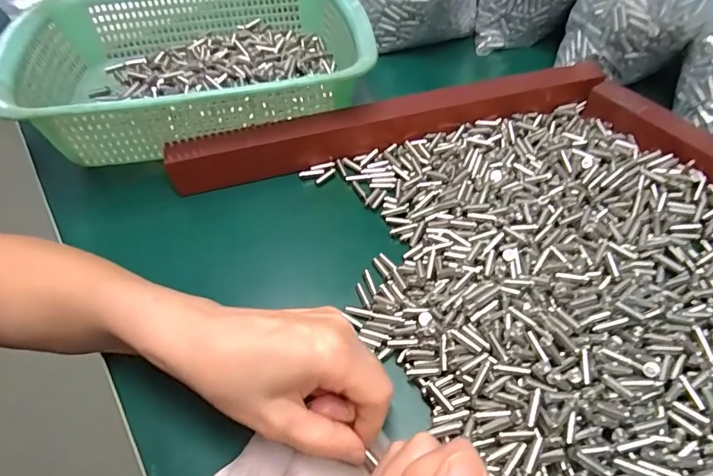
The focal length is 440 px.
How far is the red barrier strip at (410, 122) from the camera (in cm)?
40.1
